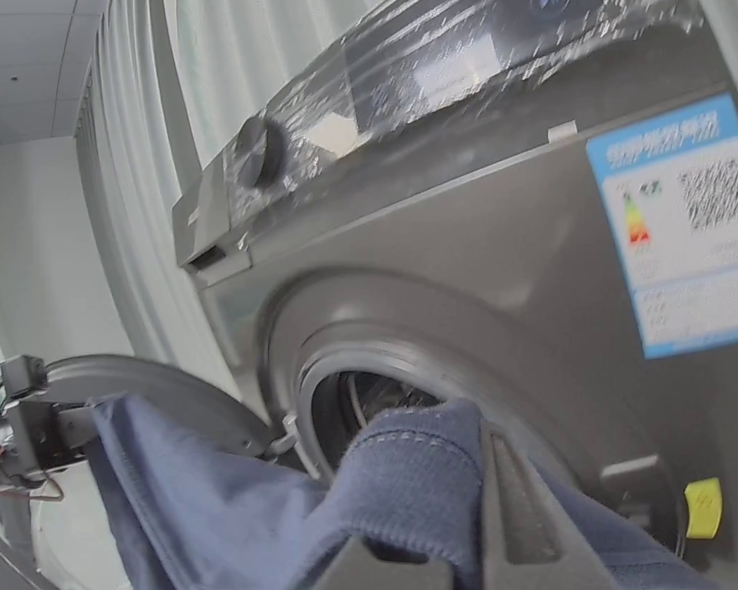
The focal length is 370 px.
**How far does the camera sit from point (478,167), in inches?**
It's 7 inches away.

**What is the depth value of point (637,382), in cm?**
It's roughly 16 centimeters from the lens.

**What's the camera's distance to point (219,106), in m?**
Somewhere near 1.24 meters.

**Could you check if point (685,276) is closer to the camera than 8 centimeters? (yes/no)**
No.

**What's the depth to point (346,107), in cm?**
Around 21 centimeters.

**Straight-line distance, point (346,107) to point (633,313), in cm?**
It comes to 20 centimeters.

